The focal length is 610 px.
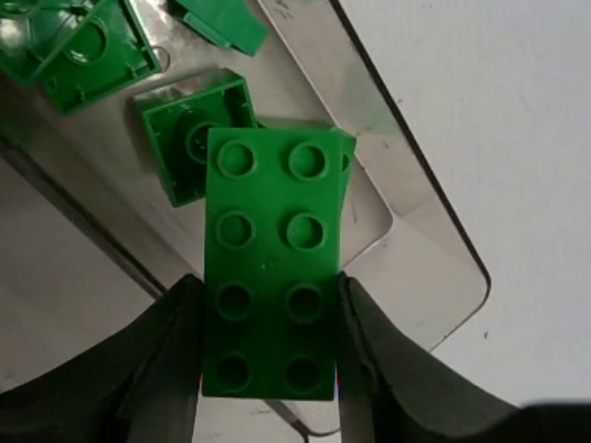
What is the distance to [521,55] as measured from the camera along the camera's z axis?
24.5cm

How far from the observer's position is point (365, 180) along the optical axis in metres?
0.24

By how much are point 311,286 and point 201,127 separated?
0.221 ft

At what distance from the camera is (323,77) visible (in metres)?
0.21

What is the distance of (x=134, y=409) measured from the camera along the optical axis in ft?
0.27

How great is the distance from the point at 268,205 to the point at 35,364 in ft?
0.41

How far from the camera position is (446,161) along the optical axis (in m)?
0.25

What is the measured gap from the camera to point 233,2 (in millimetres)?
174

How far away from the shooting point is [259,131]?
141 mm

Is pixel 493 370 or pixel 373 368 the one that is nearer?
pixel 373 368

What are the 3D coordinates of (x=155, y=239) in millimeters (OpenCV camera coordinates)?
(-49, 6, 213)

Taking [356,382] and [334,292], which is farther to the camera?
[334,292]

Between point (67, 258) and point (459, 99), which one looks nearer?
point (67, 258)

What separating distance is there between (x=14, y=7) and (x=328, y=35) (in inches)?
3.22

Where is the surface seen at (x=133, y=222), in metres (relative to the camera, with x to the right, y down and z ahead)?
(-0.055, 0.000, 0.207)

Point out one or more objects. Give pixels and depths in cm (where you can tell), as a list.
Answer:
- clear containers [421, 245]
- dark green eight-stud lego [268, 245]: 14.2 cm

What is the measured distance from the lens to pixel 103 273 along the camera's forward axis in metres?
0.21

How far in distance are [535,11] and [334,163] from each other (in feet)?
0.48
